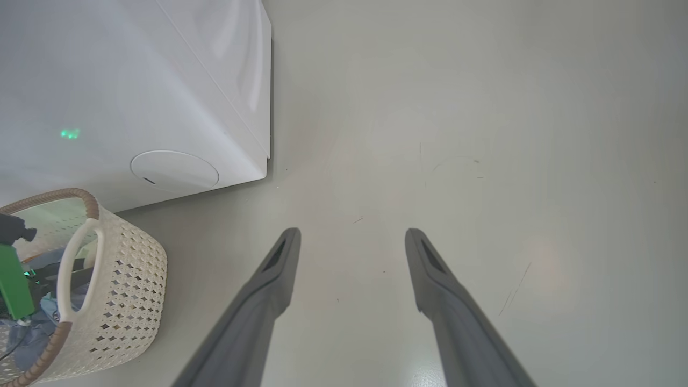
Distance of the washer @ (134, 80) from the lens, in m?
0.226 m
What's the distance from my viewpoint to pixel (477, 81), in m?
0.407 m
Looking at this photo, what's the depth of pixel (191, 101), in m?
0.256 m
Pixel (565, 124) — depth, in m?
0.343 m
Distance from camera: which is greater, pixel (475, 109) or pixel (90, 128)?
Pixel (475, 109)
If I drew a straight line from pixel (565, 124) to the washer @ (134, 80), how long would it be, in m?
0.486 m
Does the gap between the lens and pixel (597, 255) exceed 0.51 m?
No
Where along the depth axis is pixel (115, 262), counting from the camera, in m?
0.293 m
